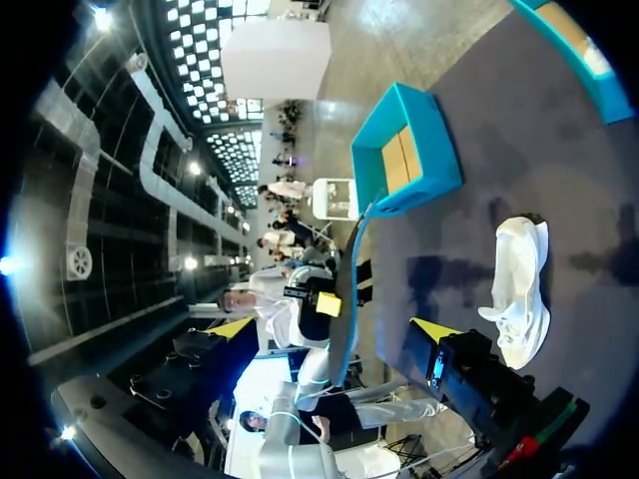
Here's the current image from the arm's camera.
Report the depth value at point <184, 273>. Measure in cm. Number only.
531.4
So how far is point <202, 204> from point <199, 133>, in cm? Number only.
265.5
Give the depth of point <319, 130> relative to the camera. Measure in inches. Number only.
200.7
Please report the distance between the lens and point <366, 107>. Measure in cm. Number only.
243.1
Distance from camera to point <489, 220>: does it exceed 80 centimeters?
nope
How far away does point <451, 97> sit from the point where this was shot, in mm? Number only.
392
